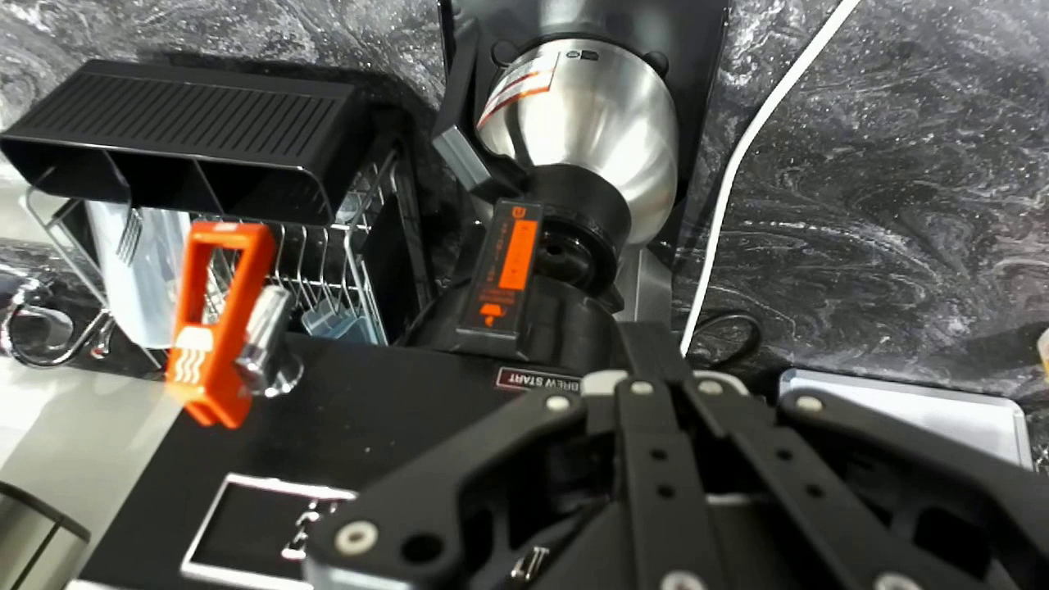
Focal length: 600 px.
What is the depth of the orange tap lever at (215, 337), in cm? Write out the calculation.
True size ~ 6.6 cm
Edges: (202, 424), (234, 222)
Size in pixels = sqrt((234 - 202)**2 + (424 - 222)**2) = 205 px
Distance = focal length * true size / size in pixels = 600 * 6.6 / 205 = 19.3 cm
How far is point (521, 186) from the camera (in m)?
0.395
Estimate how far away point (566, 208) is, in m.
0.388
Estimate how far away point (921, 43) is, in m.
0.450
